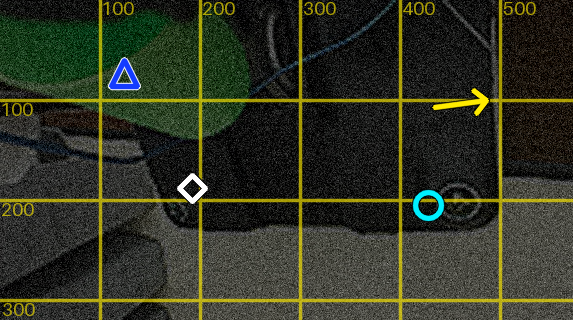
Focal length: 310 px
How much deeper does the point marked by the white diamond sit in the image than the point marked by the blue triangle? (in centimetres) The point marked by the white diamond is farther by 50.6 cm.
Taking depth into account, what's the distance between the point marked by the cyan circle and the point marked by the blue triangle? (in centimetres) I'd say 42.7 cm.
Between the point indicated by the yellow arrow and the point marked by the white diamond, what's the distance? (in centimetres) Around 52.2 cm, point to point.
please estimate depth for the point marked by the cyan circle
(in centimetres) That's 44.3 cm.
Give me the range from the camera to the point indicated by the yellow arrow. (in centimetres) 37.5 cm.
